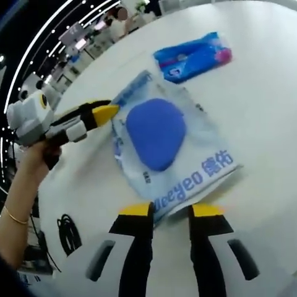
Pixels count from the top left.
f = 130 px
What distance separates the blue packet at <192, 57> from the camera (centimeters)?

17.3 centimeters

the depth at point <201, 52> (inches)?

6.5 inches

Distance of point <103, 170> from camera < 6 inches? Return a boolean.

false

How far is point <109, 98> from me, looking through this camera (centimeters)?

29.0 centimeters

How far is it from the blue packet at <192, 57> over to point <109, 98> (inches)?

8.0 inches

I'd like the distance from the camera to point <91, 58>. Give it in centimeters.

266.8 centimeters

